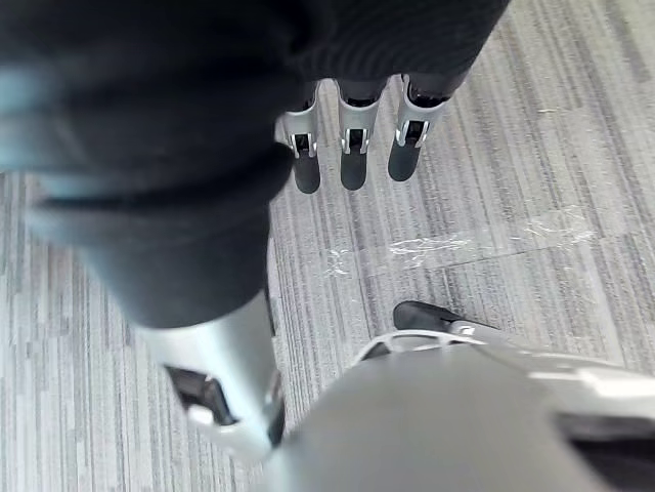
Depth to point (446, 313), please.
56.7 cm.

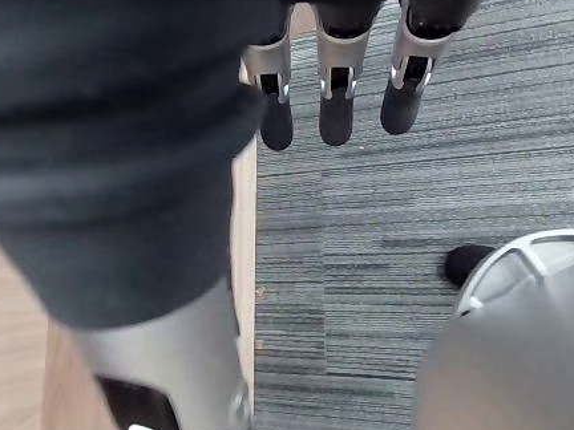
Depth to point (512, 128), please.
57.5 cm.

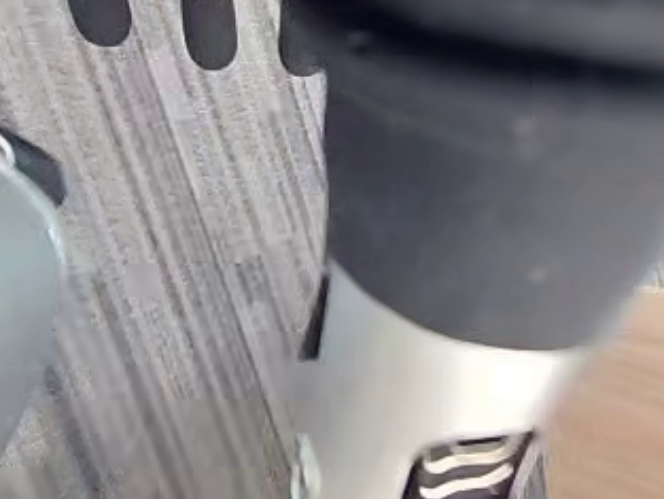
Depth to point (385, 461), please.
6.4 cm.

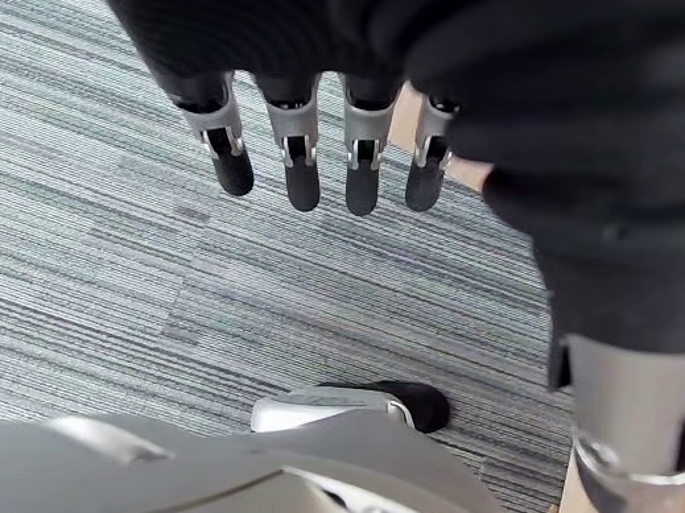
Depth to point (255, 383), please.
53.1 cm.

